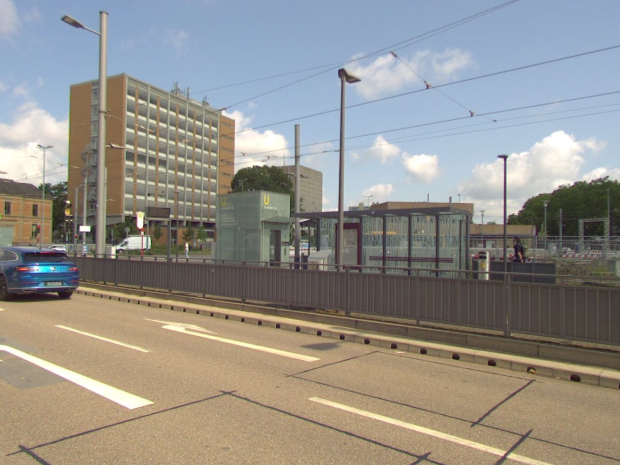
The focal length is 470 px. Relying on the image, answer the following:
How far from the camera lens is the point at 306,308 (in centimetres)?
936

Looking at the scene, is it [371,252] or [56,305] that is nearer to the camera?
[56,305]

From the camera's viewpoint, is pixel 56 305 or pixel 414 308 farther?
pixel 56 305

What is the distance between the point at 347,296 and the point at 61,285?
6.36m

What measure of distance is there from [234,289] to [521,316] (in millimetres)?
6170

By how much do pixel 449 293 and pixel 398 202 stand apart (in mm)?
59850

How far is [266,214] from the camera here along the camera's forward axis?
2533 centimetres

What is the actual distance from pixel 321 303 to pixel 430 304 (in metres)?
2.25

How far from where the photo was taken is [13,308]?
10.9m

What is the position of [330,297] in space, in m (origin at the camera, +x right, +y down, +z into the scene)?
(0.39, 1.22, 9.10)

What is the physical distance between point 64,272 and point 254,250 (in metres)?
15.7

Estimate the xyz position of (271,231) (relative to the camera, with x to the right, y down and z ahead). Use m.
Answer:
(-2.09, -0.07, 25.21)

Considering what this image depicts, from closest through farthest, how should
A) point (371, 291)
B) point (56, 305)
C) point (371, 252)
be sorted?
point (371, 291) → point (56, 305) → point (371, 252)

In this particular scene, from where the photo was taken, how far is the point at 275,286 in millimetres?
9987

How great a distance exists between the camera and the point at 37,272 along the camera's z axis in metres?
10.6

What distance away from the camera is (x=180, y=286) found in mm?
12039

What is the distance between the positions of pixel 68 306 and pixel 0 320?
260cm

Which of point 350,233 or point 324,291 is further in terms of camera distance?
point 350,233

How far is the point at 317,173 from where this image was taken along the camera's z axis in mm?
22030

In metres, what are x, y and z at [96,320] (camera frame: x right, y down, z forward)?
(-4.47, 1.78, 9.61)

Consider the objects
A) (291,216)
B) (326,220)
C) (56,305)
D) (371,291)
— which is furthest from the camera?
(291,216)

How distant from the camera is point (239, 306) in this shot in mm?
10446

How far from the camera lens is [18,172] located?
67.9ft
